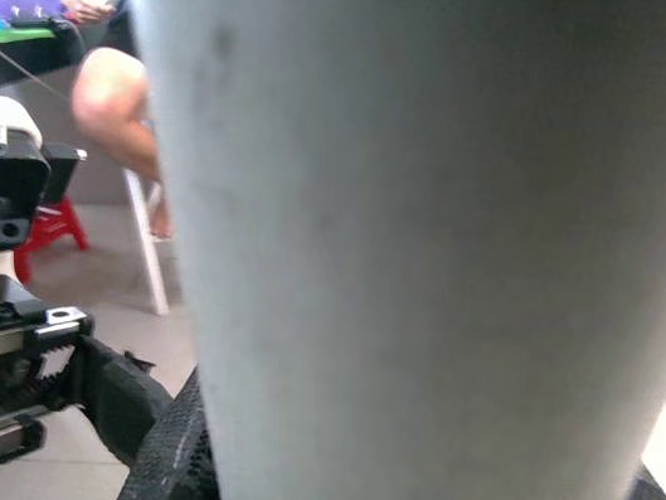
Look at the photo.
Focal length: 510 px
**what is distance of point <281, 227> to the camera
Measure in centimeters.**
4.4

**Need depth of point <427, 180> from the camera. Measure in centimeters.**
3.9

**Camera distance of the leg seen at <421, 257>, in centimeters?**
4.2

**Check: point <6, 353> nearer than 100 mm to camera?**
no

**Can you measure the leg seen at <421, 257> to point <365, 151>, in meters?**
0.010

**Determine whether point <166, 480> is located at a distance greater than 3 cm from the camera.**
yes

